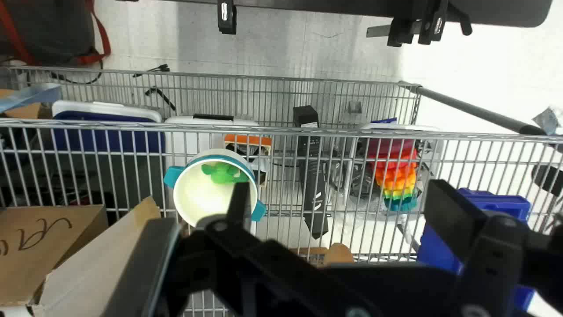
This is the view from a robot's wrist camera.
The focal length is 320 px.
What's the depth of the white bowl located at (x=196, y=198) in this frame? [mm] Reply in plain English.
519 mm.
Need to know the nearer one: the point at (x=183, y=266) or the point at (x=69, y=278). Reply in plain English.
The point at (x=183, y=266), it seems.
At what distance from the camera does the cardboard box located at (x=39, y=251) appear? [mm] Reply in plain English.
The depth is 431 mm.
